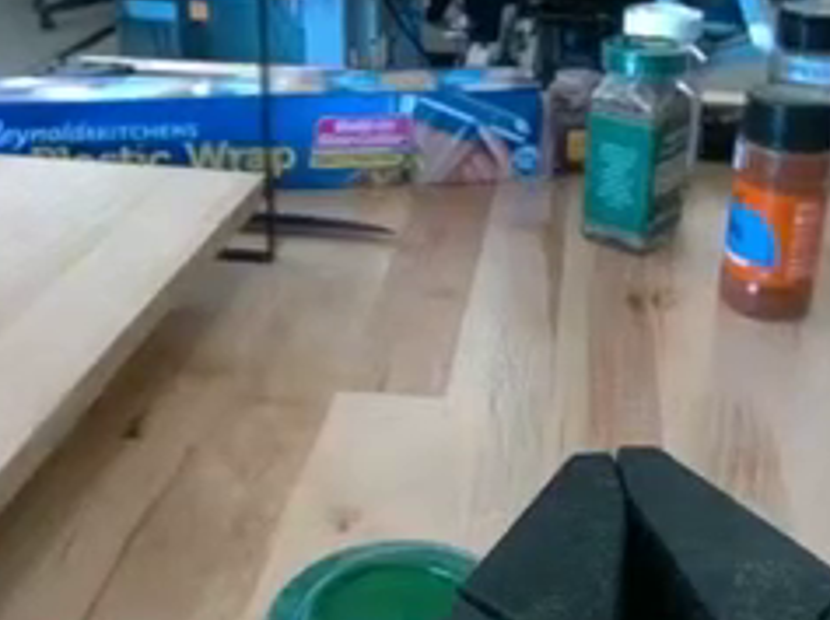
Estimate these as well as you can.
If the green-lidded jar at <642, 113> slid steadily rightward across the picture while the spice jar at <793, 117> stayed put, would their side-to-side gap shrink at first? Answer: Yes
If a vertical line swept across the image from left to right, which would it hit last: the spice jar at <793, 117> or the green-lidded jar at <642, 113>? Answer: The spice jar
